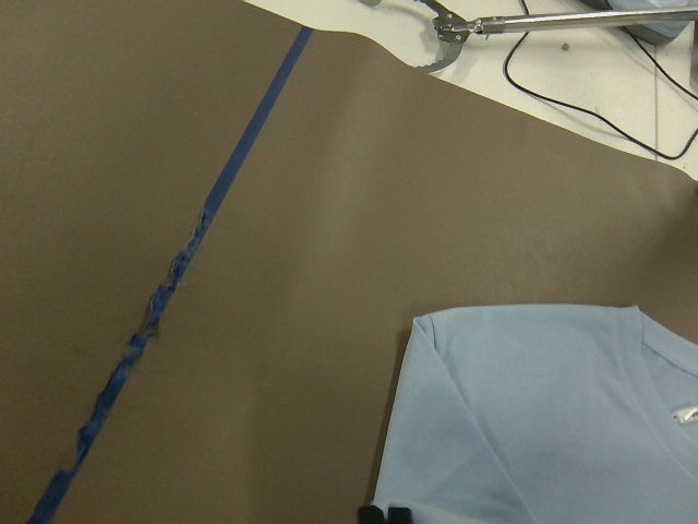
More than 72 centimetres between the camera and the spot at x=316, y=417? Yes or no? no
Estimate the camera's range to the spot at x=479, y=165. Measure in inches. 15.7 inches
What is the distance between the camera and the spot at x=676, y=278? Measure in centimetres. 38.9 centimetres
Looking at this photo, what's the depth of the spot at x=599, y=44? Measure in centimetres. 67.6 centimetres
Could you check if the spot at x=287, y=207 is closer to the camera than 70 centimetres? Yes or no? yes
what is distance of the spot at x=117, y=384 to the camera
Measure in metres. 0.275 metres
